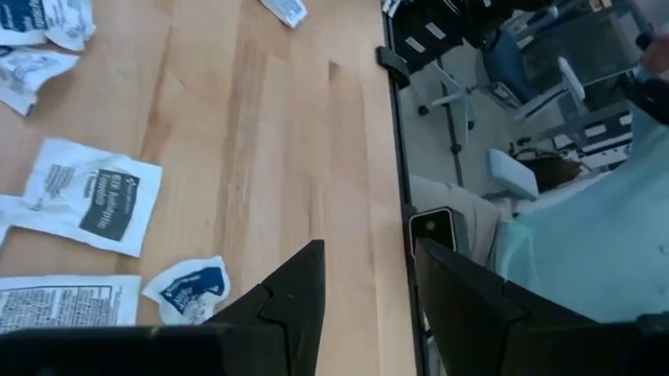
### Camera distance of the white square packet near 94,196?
165 mm

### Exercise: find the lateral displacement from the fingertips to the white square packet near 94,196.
left 130 mm

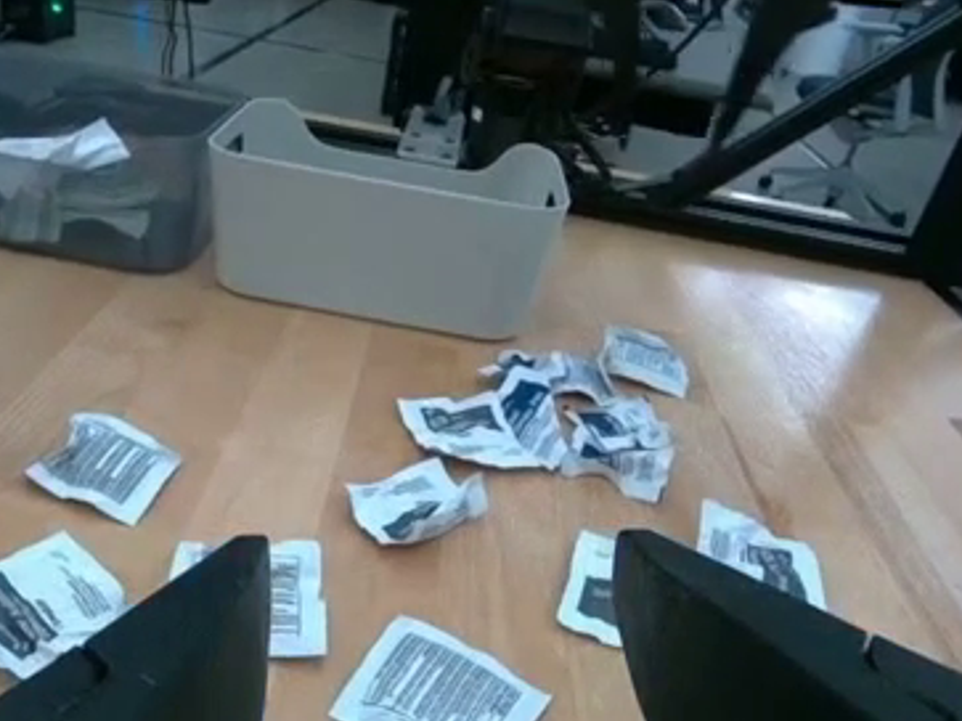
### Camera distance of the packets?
342 mm

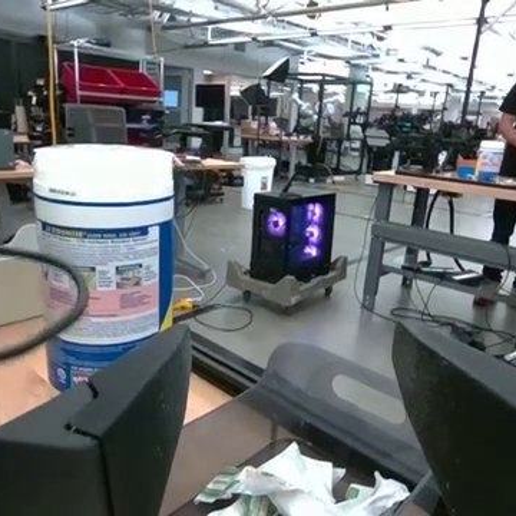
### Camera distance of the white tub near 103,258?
353 mm

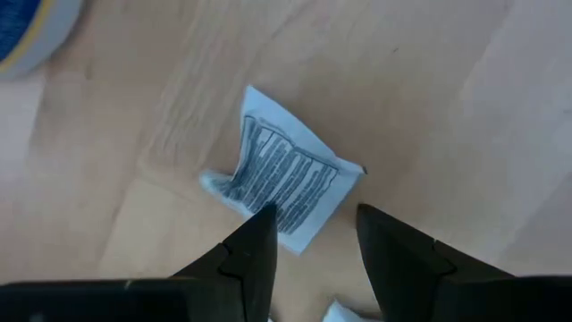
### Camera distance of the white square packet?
102 mm

